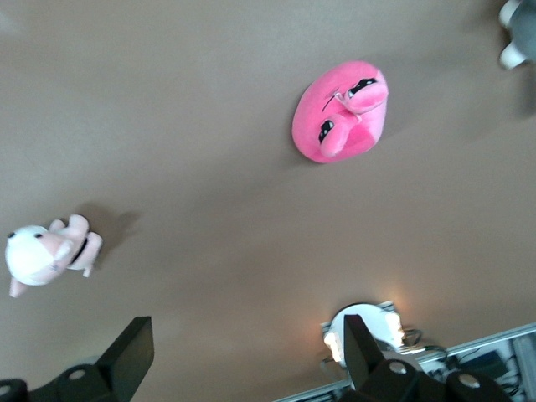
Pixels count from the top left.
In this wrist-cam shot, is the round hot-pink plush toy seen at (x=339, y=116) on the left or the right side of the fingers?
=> right
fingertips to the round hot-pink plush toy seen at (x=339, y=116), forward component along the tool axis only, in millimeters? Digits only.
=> 327
